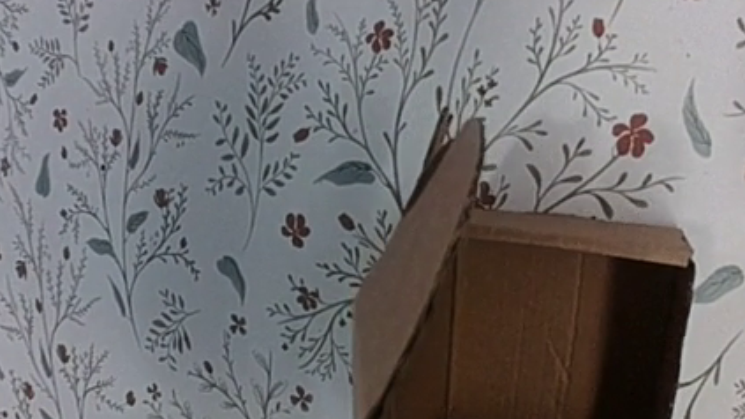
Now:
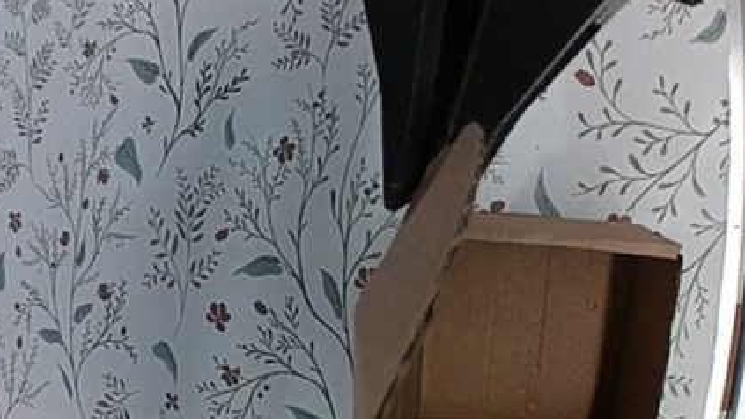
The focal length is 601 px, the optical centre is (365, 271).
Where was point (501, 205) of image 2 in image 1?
[642, 119]
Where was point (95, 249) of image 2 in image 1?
[151, 149]
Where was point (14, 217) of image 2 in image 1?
[59, 114]
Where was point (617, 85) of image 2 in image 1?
out of view
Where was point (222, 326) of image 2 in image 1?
[300, 241]
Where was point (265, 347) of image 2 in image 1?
[350, 268]
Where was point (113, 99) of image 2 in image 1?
out of view
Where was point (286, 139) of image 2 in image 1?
[382, 24]
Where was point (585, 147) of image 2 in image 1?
[744, 60]
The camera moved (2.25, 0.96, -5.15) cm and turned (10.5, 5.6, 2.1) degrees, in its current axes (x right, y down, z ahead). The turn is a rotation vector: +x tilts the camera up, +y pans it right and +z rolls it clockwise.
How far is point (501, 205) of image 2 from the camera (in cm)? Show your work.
Match in image 1: (642, 119)
Lens distortion: too large to triangulate
Estimated depth ≈ 29.7 cm
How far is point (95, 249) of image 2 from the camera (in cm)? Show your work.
Match in image 1: (151, 149)
Lens distortion: too large to triangulate
Estimated depth ≈ 38.0 cm
